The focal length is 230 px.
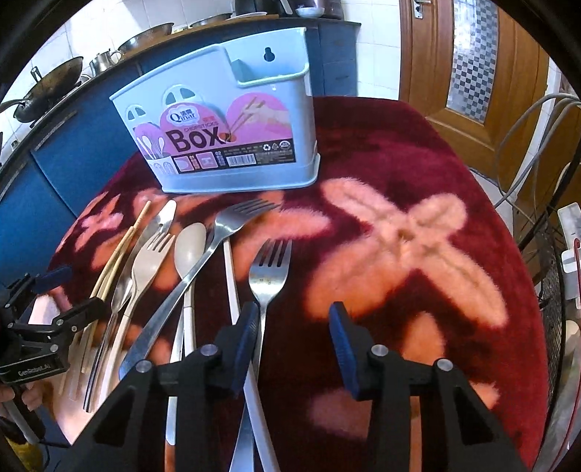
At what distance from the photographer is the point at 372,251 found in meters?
0.14

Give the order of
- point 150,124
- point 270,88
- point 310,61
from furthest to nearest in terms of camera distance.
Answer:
point 310,61 → point 150,124 → point 270,88

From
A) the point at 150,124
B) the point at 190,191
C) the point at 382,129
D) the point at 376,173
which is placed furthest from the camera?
the point at 382,129

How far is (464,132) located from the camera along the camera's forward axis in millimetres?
945

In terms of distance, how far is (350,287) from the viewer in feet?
0.42

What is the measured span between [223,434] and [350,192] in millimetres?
199

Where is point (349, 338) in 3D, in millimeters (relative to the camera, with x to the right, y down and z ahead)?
(24, 41, 82)

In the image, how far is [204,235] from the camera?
0.543 feet

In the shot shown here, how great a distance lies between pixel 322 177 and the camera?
8.29 inches

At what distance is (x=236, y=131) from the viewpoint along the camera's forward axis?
6.53 inches

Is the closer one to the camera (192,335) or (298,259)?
(192,335)

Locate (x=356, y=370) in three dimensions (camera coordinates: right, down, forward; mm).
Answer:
(23, 46, 66)

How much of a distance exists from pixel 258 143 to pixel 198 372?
16.7 cm

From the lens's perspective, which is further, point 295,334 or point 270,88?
point 270,88

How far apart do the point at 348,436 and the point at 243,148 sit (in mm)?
212

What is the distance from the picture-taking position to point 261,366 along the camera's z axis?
10.5cm

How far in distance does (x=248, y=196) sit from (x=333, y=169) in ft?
0.29

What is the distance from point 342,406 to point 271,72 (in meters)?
0.25

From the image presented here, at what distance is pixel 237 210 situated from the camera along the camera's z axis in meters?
0.17

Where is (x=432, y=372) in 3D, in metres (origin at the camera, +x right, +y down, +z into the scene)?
(0.053, 0.049, 0.060)

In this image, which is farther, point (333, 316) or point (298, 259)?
point (298, 259)

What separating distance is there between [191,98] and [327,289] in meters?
0.17

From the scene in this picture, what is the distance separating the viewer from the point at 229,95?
0.460 feet
